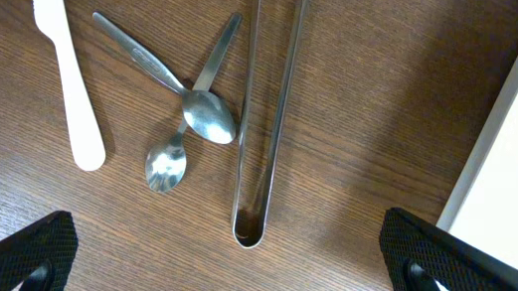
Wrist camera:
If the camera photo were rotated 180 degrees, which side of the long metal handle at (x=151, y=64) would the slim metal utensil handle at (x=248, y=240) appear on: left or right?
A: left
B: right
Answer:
A: left
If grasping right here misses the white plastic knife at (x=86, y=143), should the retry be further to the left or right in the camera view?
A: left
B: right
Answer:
A: left
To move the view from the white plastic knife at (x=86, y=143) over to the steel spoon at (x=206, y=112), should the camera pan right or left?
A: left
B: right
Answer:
B: right
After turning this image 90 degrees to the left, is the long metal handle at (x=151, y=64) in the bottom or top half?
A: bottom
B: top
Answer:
A: bottom
